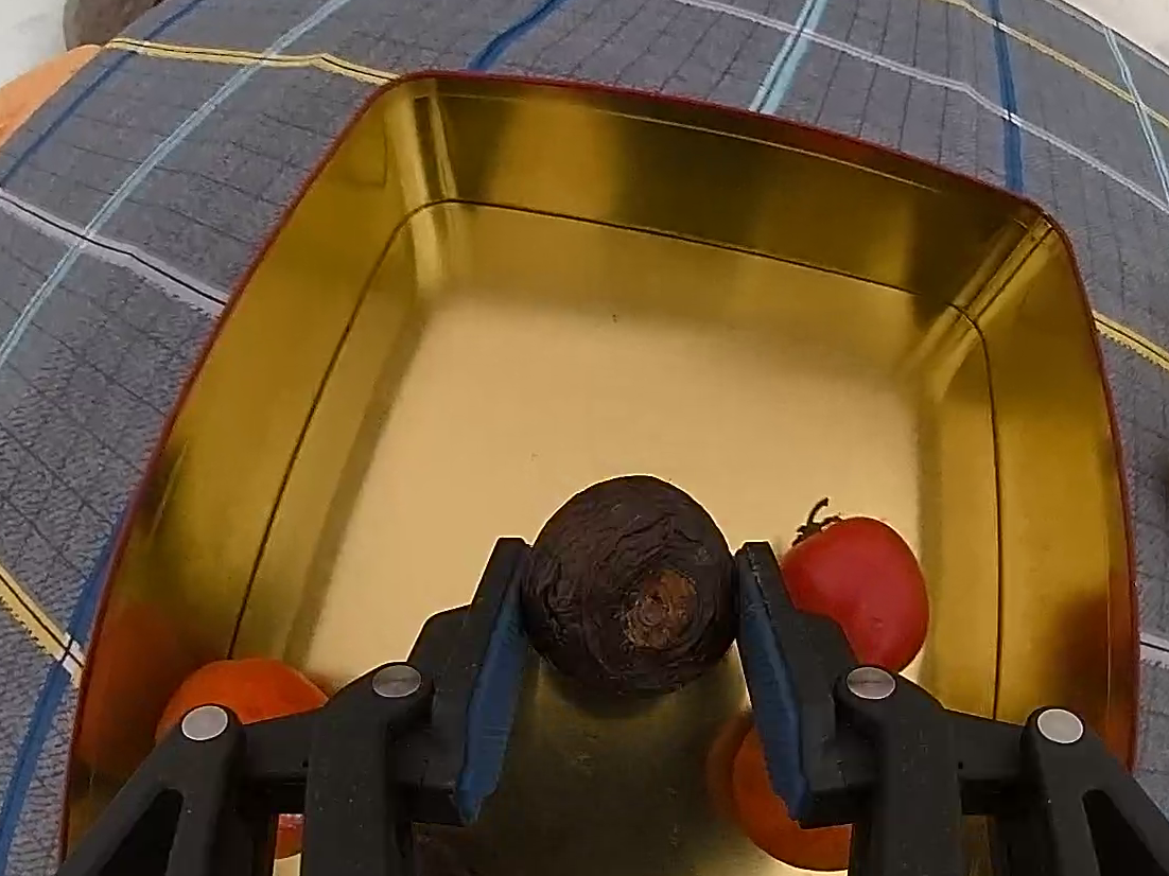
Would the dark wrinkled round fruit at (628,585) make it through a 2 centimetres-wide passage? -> No.
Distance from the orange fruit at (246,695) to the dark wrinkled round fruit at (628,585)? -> Roughly 7.1 centimetres.
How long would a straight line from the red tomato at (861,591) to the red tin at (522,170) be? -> Roughly 12.8 centimetres.
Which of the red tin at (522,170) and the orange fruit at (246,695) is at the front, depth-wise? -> The orange fruit.
